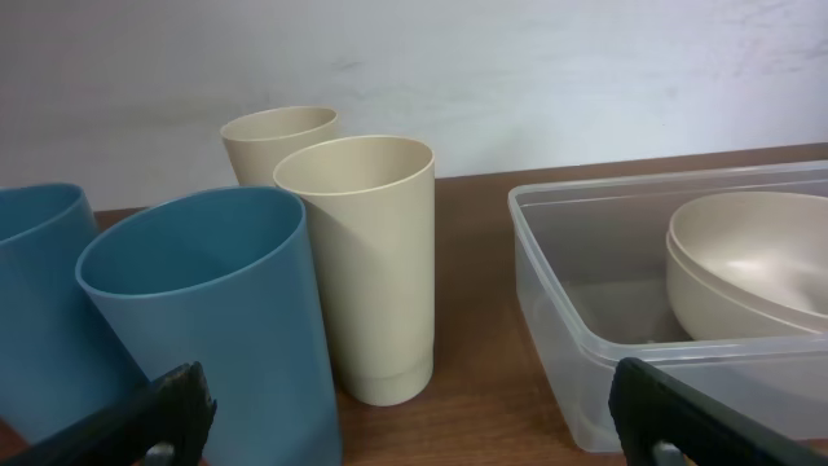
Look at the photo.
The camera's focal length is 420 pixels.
gripper to the blue cup at (223, 319): go left or go right? Left.
How far must the end effector move forward until its tips are level with the container at (590, 224)? Around 258 mm.
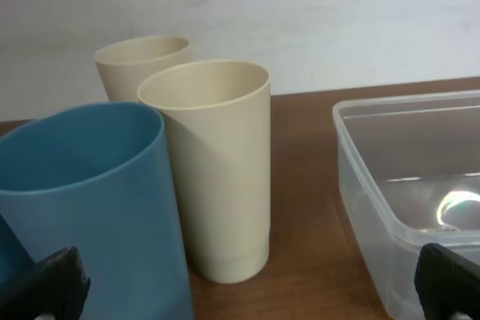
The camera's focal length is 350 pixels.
gripper to the container at (468, 163): go left or go right? Right.
How far must the end effector move forward until its tips are level with the container at (468, 163)? Around 261 mm.
